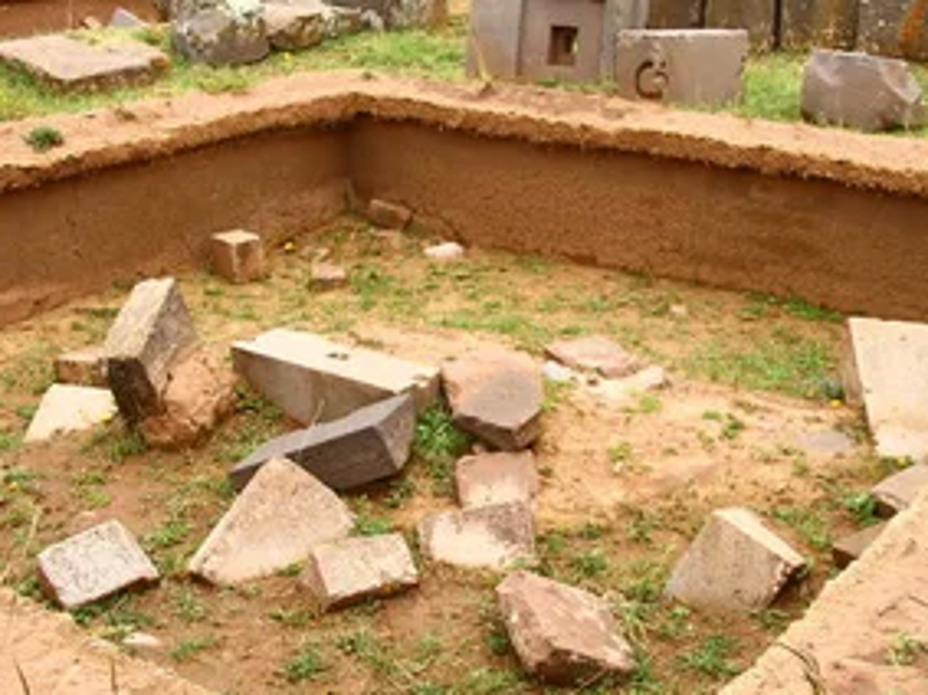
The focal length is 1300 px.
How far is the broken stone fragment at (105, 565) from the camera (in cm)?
392.5
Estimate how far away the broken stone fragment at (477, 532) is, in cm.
416.4
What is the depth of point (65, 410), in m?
5.04
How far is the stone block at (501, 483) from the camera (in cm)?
449.6
